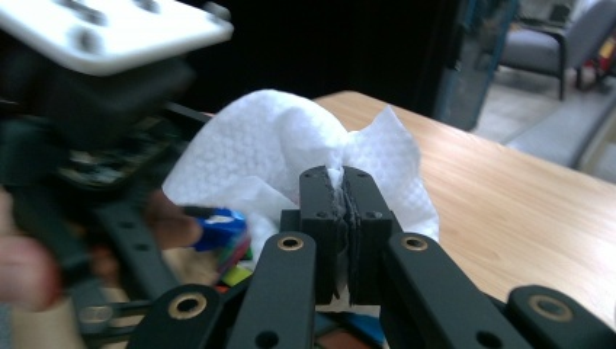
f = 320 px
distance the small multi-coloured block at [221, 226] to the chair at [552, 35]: 3.182 m
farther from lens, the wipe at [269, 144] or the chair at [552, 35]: the chair
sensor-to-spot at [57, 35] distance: 0.064 m
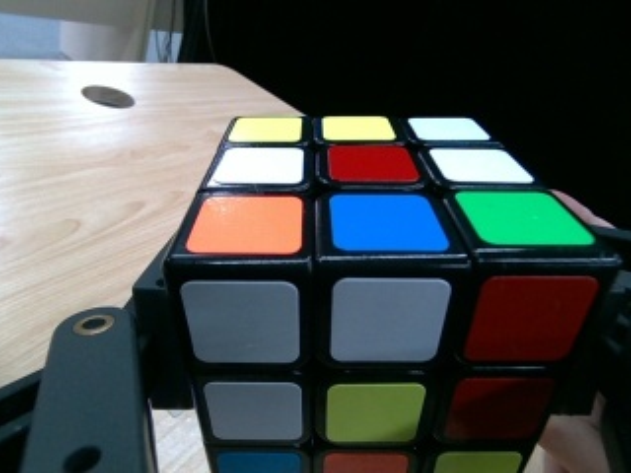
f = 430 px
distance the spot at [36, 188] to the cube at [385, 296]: 0.296 m
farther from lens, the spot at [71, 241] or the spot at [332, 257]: the spot at [71, 241]
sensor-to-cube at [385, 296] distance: 0.063 m
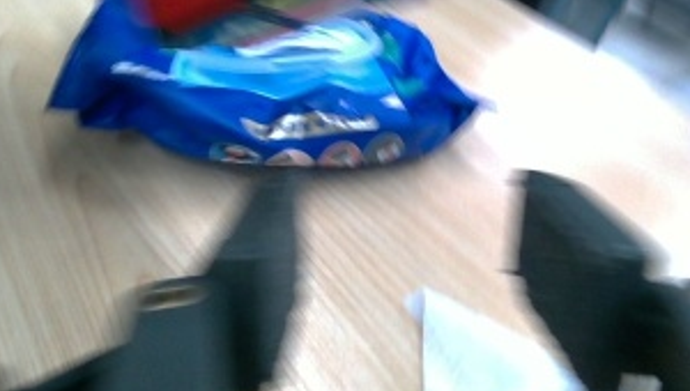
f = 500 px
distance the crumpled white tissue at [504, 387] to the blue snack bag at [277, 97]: 0.149 m
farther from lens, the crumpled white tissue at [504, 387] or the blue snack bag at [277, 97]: the blue snack bag
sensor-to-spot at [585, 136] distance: 0.346 m
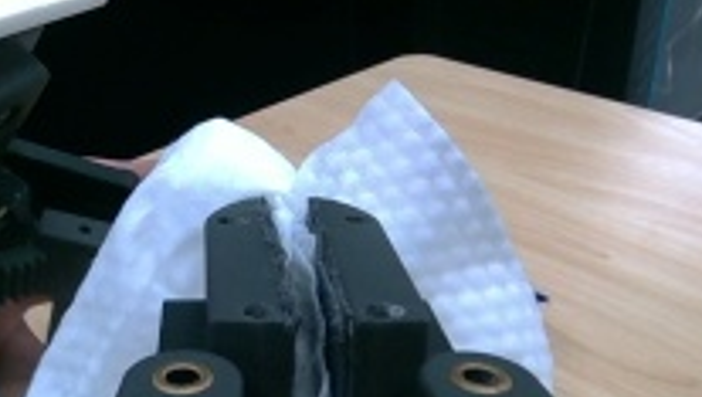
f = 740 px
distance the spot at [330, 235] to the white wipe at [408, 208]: 0.035 m
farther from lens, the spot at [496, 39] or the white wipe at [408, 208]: the spot at [496, 39]
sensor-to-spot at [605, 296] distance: 0.379 m
